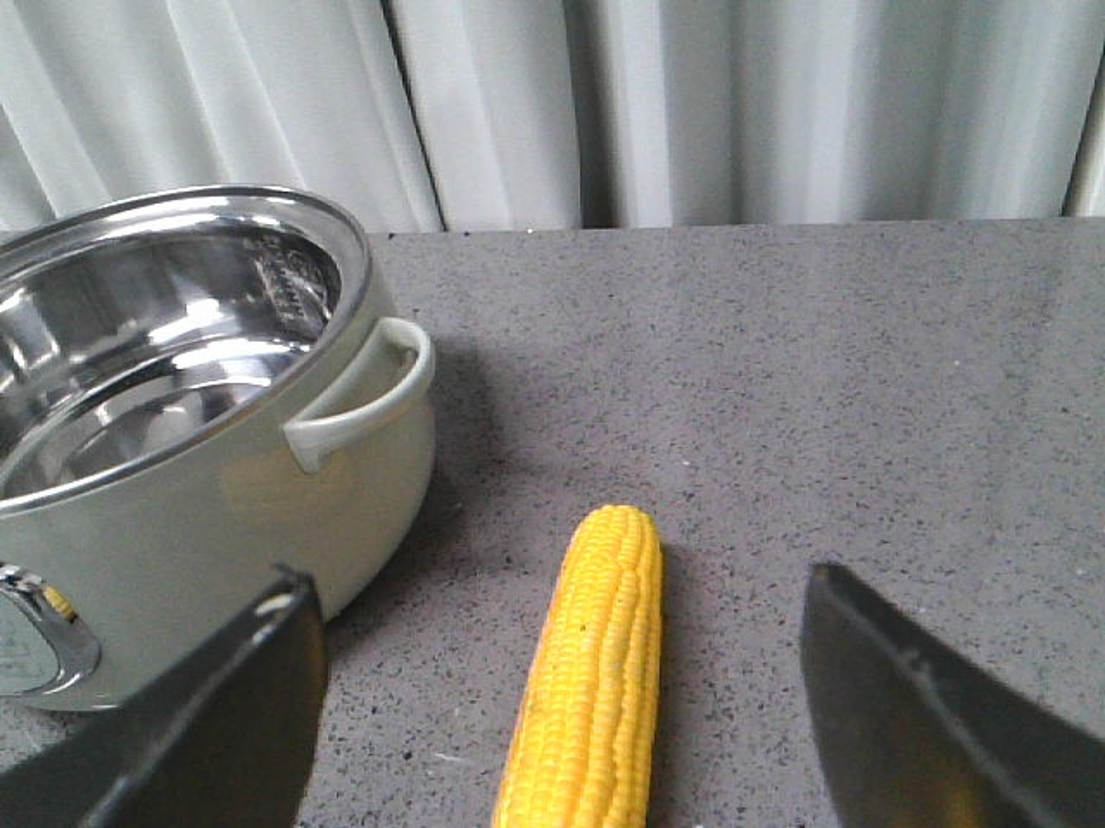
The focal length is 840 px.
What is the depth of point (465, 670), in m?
0.36
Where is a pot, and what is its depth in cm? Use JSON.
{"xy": [216, 421], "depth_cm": 29.3}
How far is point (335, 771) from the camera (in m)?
0.34
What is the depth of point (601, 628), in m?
0.31
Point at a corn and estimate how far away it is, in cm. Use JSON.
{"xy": [577, 771], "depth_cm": 27.2}
